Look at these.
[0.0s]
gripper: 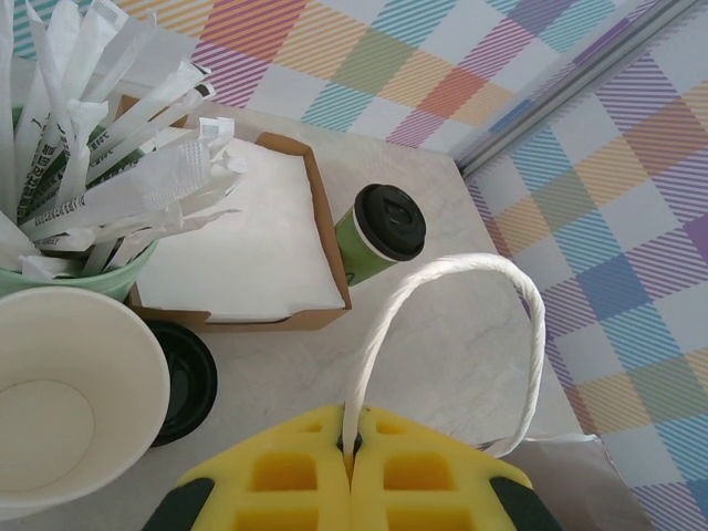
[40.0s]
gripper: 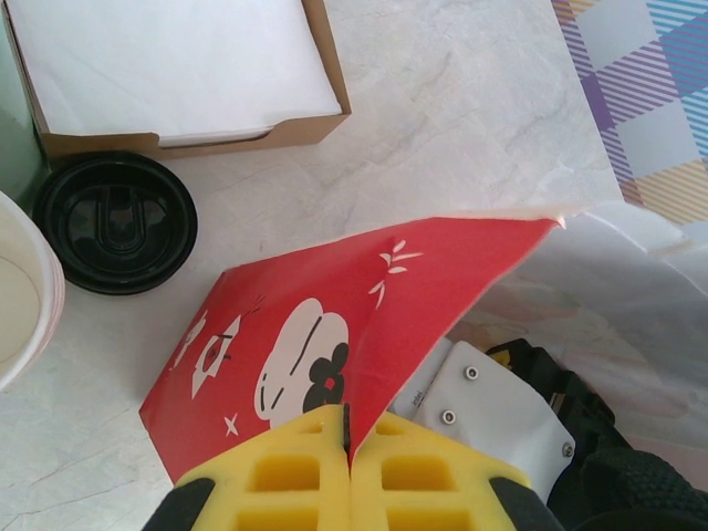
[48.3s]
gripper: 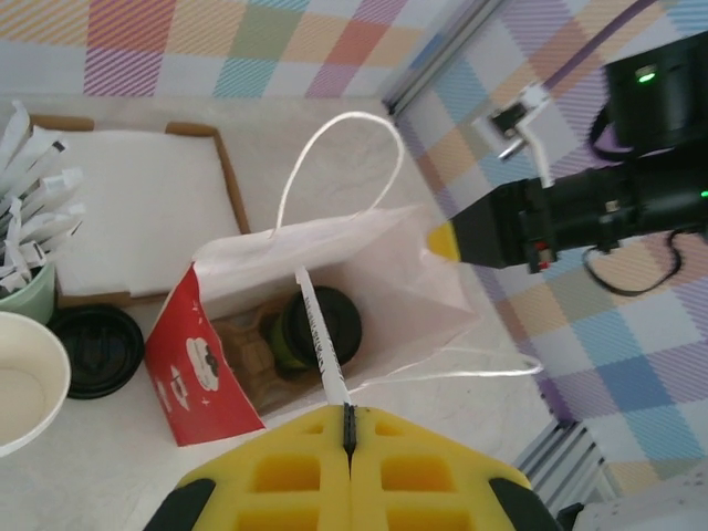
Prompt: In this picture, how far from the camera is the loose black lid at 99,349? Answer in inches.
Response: 16.8 inches

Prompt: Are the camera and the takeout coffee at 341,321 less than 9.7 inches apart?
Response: no

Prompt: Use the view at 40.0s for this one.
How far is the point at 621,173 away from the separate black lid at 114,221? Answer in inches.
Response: 28.3 inches

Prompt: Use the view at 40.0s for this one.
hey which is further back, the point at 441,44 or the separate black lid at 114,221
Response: the point at 441,44

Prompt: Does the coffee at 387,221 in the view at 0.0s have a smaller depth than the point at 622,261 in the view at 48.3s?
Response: yes

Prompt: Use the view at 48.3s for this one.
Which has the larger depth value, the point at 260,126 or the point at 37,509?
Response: the point at 260,126

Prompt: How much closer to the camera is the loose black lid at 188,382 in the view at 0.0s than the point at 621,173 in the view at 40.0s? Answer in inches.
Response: 13.3 inches

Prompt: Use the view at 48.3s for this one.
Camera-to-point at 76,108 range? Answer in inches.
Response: 21.1 inches

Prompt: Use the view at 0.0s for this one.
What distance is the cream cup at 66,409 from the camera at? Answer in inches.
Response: 10.2 inches

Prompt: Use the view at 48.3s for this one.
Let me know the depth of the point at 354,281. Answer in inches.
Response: 17.7 inches

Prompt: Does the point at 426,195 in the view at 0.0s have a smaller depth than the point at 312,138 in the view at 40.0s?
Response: no

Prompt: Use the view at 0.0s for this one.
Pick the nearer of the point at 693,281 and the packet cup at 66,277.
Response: the packet cup at 66,277

